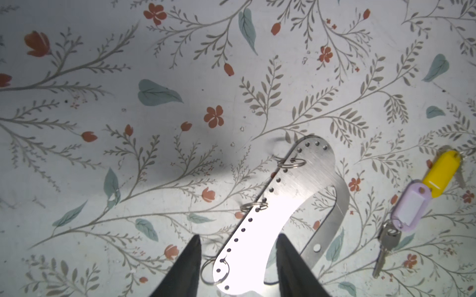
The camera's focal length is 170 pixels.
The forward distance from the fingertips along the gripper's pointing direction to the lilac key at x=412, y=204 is 0.060 m.
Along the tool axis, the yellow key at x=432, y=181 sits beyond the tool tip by 0.072 m.
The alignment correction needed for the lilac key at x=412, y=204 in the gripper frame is 0.171 m right and 0.032 m down.
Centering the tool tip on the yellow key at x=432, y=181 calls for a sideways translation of 0.193 m right.
